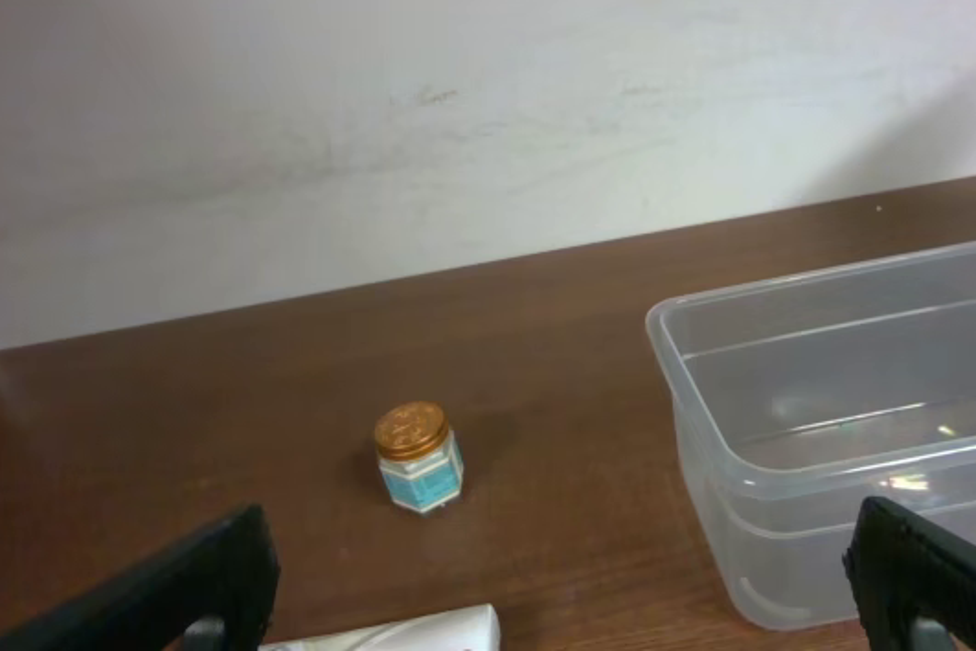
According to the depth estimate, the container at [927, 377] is 0.340 m from the camera.
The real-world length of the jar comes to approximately 0.059 m.
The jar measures 0.042 m across.
